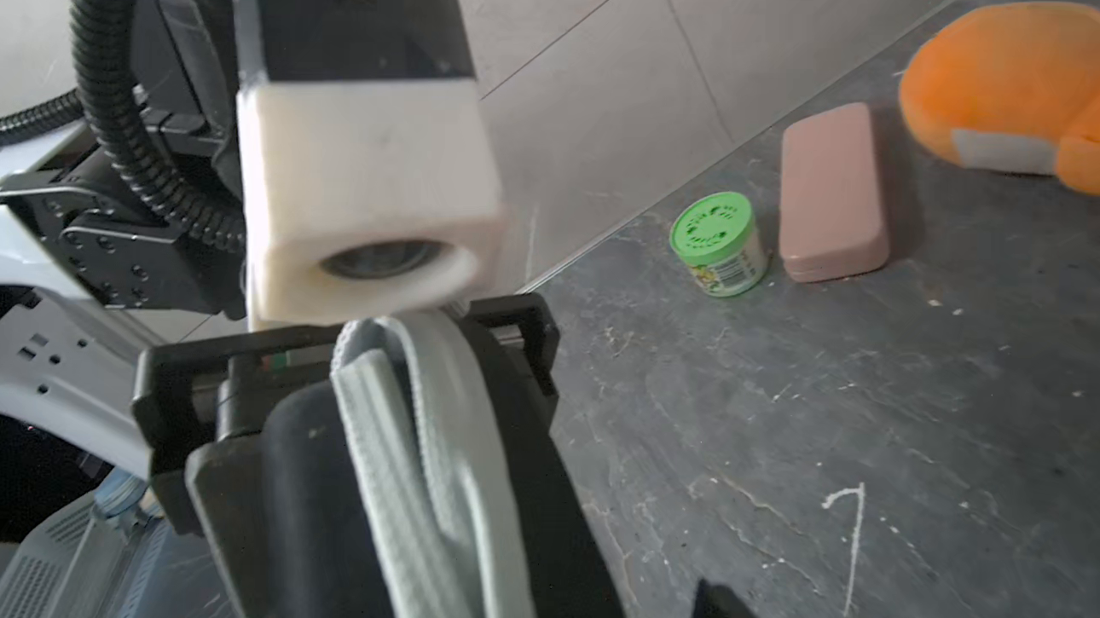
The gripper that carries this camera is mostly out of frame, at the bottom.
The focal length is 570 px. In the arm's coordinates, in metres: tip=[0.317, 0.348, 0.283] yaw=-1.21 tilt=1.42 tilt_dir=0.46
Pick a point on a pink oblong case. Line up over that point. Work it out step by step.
Pink oblong case: pixel (832, 193)
Where the gripper would land: below the picture
Gap right in the picture ~ 0.143 m
Gap up in the picture ~ 0.346 m
Picture right, in the arm's axes = (cos(yaw), sin(yaw)) = (cos(-1.21), sin(-1.21)) = (0.353, -0.936)
Picture up, in the arm's axes = (-sin(yaw), cos(yaw)) = (0.936, 0.353)
Move = gap right * picture right + gap up * picture up = 0.143 * (0.353, -0.936) + 0.346 * (0.936, 0.353) = (0.374, -0.012) m
Target = tip + move = (0.317, 0.348) + (0.374, -0.012) = (0.691, 0.336) m
Length of the move = sqrt(0.374**2 + (-0.012)**2) = 0.374 m
Lined up before moving (within 0.02 m)? 0.374 >= 0.02, so no
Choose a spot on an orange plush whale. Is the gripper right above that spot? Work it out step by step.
Orange plush whale: pixel (1097, 95)
Where the gripper would land: below the picture
Gap right in the picture ~ 0.263 m
Gap up in the picture ~ 0.270 m
Picture right, in the arm's axes = (cos(yaw), sin(yaw)) = (cos(-1.21), sin(-1.21)) = (0.353, -0.936)
Picture up, in the arm's axes = (-sin(yaw), cos(yaw)) = (0.936, 0.353)
Move = gap right * picture right + gap up * picture up = 0.263 * (0.353, -0.936) + 0.270 * (0.936, 0.353) = (0.346, -0.151) m
Target = tip + move = (0.317, 0.348) + (0.346, -0.151) = (0.663, 0.197) m
Length of the move = sqrt(0.346**2 + (-0.151)**2) = 0.378 m
Lined up (within 0.02 m)? 0.378 >= 0.02, so no
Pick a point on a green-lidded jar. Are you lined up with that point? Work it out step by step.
Green-lidded jar: pixel (717, 239)
Where the gripper would land: below the picture
Gap right in the picture ~ 0.054 m
Gap up in the picture ~ 0.336 m
Picture right, in the arm's axes = (cos(yaw), sin(yaw)) = (cos(-1.21), sin(-1.21)) = (0.353, -0.936)
Picture up, in the arm's axes = (-sin(yaw), cos(yaw)) = (0.936, 0.353)
Move = gap right * picture right + gap up * picture up = 0.054 * (0.353, -0.936) + 0.336 * (0.936, 0.353) = (0.334, 0.068) m
Target = tip + move = (0.317, 0.348) + (0.334, 0.068) = (0.651, 0.416) m
Length of the move = sqrt(0.334**2 + 0.068**2) = 0.341 m
Lined up (within 0.02 m)? 0.341 >= 0.02, so no
